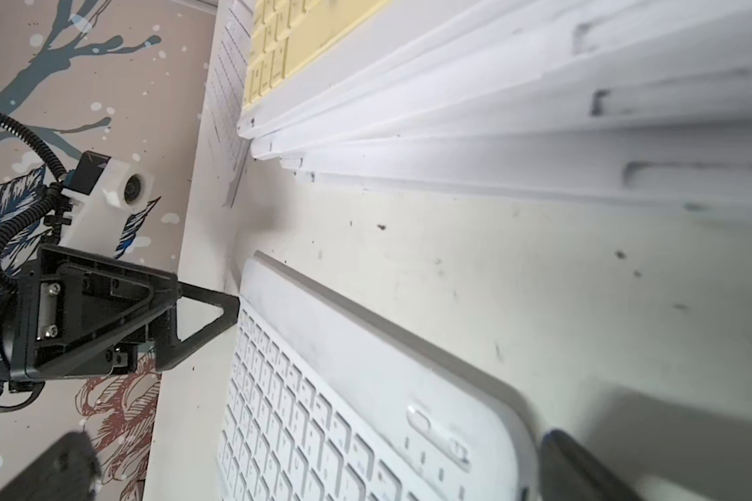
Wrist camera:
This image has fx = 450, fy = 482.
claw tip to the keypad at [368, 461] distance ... 81 millimetres.
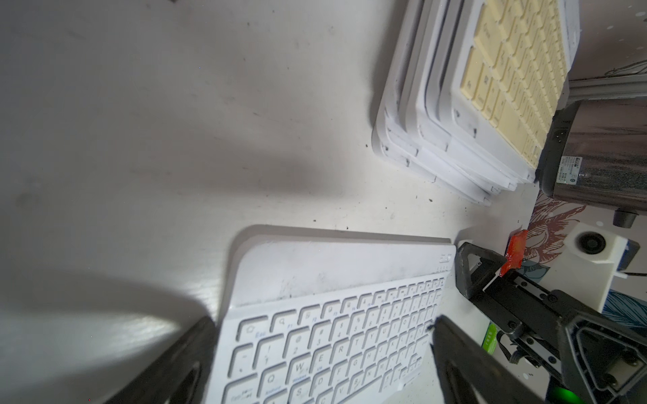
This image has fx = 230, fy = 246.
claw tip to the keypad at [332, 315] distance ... 44 millimetres.
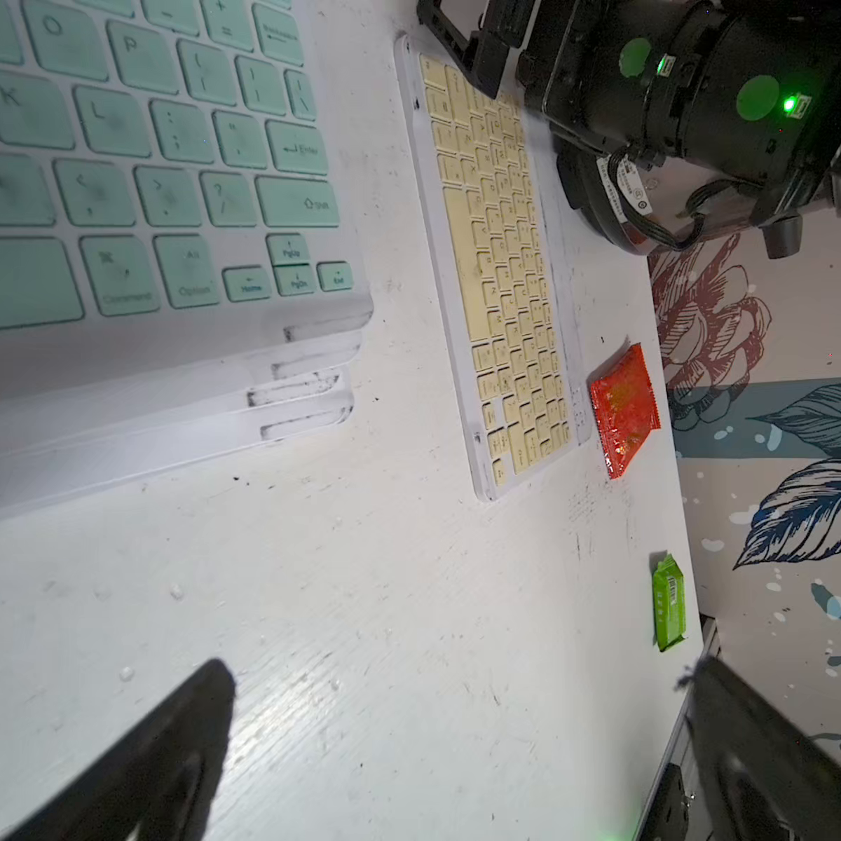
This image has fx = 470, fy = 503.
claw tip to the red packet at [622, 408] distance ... 359 millimetres.
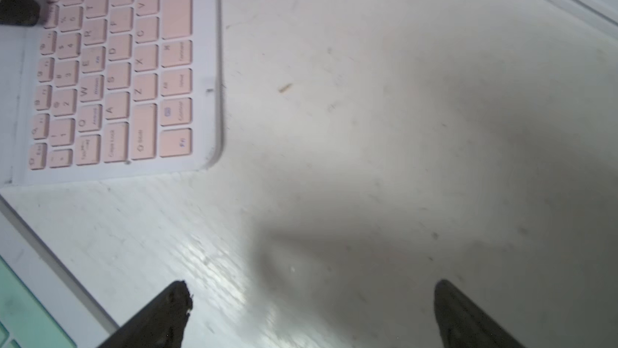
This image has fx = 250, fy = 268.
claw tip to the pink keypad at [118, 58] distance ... 166 millimetres.
